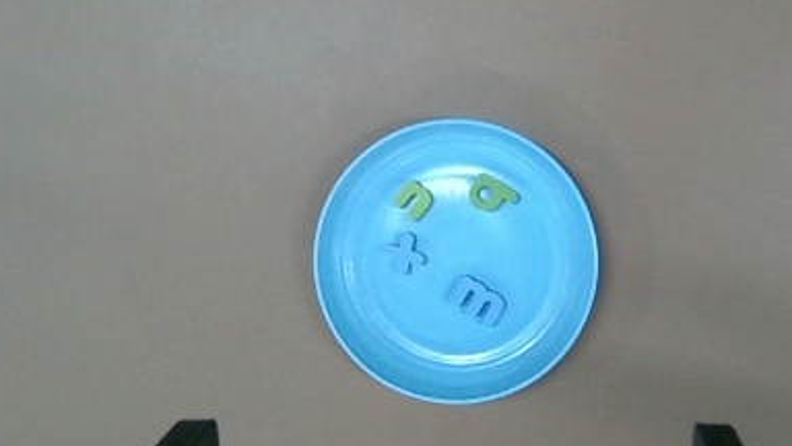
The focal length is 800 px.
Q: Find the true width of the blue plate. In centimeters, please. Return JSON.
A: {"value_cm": 19.9}
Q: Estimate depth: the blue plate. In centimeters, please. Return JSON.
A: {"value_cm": 57.9}
